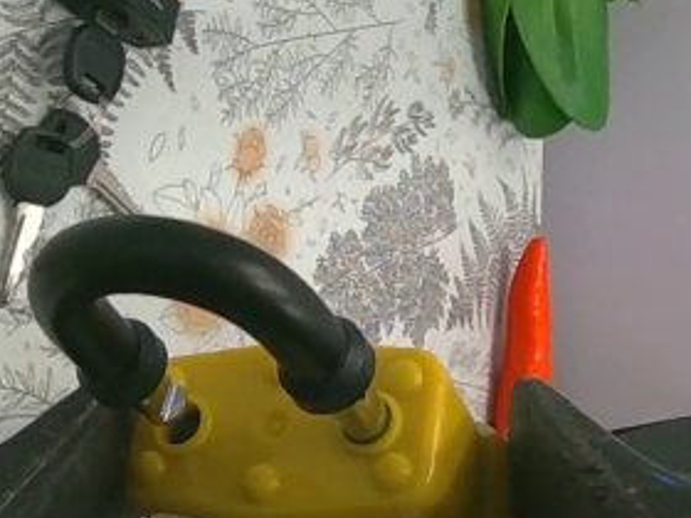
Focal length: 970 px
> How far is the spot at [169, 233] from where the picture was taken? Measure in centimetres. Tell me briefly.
The camera depth at the spot at [169, 233] is 9.1cm.
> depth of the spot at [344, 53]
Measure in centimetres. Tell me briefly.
The spot at [344, 53] sits 44.8cm from the camera.
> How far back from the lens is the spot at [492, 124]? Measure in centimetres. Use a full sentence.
Looking through the camera, the spot at [492, 124] is about 60.2cm away.
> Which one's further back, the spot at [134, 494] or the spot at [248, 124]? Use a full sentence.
Of the spot at [134, 494] and the spot at [248, 124], the more remote from the camera is the spot at [248, 124].
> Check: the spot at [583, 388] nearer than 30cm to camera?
no
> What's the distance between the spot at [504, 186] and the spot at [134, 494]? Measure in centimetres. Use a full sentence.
The real-world distance between the spot at [504, 186] and the spot at [134, 494] is approximately 52.4cm.
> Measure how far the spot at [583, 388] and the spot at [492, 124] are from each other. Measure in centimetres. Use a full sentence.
The segment joining the spot at [583, 388] and the spot at [492, 124] has a length of 24.3cm.
